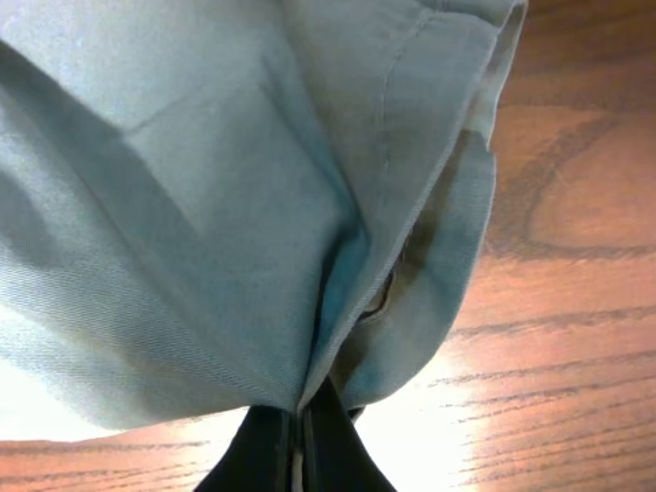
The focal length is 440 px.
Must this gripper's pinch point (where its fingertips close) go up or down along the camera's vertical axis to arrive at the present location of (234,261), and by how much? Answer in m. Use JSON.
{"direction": "up", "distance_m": 0.029}

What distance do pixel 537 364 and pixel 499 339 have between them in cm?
1.7

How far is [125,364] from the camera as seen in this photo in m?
0.15

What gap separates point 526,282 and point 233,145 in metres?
0.12

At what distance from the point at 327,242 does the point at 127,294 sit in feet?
0.24

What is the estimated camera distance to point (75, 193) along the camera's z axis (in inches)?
6.16

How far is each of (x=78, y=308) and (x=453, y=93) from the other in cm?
14.9

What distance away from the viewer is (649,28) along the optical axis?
15.4cm

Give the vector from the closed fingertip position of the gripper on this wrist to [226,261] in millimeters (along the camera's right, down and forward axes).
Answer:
(-31, -29, 66)

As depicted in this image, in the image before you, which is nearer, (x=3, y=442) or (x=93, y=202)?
(x=93, y=202)

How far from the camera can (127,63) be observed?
156 mm

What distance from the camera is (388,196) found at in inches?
6.11

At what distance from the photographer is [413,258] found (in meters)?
0.16

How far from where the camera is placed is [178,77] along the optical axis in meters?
0.16

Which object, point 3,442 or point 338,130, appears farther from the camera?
point 3,442

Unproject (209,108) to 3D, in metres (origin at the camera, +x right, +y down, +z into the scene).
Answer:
(-0.043, -0.050, 0.159)

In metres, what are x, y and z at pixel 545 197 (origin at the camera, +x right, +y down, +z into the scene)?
(0.077, -0.017, 0.162)

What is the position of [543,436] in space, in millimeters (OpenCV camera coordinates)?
(82, 73, 175)

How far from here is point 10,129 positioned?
15.5cm

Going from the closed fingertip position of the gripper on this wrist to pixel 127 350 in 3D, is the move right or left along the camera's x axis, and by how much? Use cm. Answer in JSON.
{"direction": "left", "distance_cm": 6.5}

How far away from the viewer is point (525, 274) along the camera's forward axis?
0.546 ft

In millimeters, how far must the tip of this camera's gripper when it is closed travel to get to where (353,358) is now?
65

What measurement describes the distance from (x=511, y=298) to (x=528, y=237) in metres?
0.02

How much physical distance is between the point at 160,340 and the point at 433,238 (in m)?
0.10
